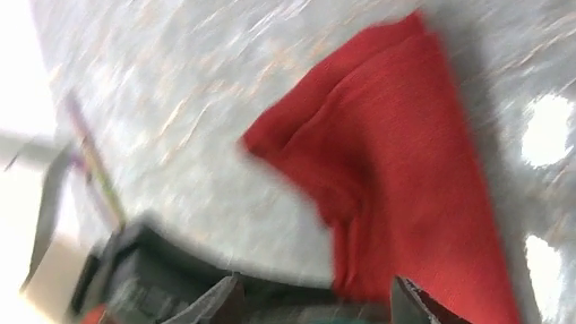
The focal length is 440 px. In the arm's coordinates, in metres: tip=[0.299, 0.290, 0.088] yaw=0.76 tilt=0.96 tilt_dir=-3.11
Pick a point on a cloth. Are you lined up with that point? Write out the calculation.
Cloth: at (371, 136)
Where the gripper would land if lowered vertically: (419, 245)
Gap right in the picture ≈ -0.019 m
Gap up in the picture ≈ 0.045 m
Picture right, in the arm's axes = (cos(yaw), sin(yaw)) = (cos(0.76), sin(0.76)) = (0.725, 0.689)
Picture up, in the arm's axes = (-sin(yaw), cos(yaw)) = (-0.689, 0.725)
Move = gap right * picture right + gap up * picture up = -0.019 * (0.725, 0.689) + 0.045 * (-0.689, 0.725) = (-0.045, 0.020) m
Target = tip + move = (0.299, 0.290) + (-0.045, 0.020) = (0.254, 0.310) m
Distance to move = sqrt((-0.045)^2 + 0.020^2) = 0.049 m
Lined up (within 0.02 m)? 0.049 >= 0.02, so no
